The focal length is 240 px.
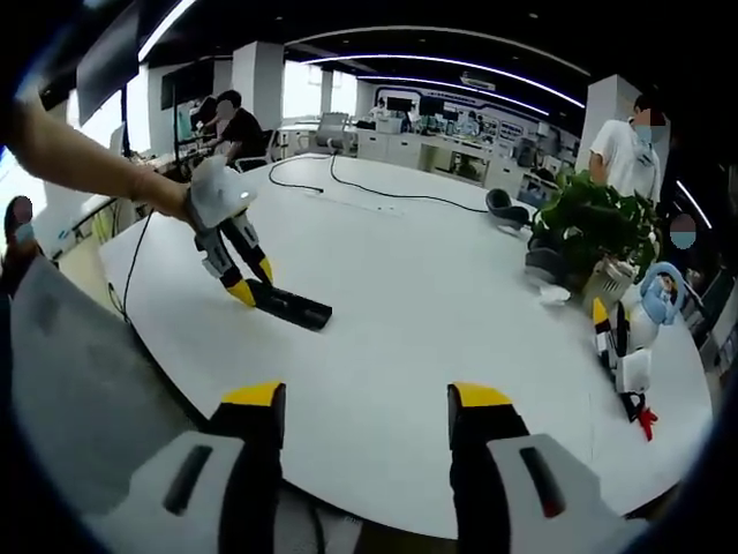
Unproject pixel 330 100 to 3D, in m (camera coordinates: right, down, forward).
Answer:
(-0.952, -4.505, 5.026)

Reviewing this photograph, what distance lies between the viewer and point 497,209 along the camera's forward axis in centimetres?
60.5

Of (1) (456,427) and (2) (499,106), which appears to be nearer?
(1) (456,427)

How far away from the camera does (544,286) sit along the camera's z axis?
1.301ft

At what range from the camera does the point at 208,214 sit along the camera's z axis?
0.22m

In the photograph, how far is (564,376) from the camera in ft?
0.82

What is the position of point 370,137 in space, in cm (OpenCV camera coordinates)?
(4.1, -163.7, 255.5)

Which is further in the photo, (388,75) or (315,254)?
(388,75)

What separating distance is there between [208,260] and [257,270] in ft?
0.29

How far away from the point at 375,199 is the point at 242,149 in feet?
5.68

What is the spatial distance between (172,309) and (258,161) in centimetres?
193.9

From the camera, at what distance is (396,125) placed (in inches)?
103.39

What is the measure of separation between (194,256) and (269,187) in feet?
1.38

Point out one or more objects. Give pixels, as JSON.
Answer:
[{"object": "potted plant", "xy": [590, 223]}, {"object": "black cable", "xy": [346, 185]}]

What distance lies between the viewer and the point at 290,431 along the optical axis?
0.20m

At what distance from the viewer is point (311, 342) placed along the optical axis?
0.949 feet

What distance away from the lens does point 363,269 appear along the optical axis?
0.42 meters

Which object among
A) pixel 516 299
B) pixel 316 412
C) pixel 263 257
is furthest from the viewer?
pixel 516 299
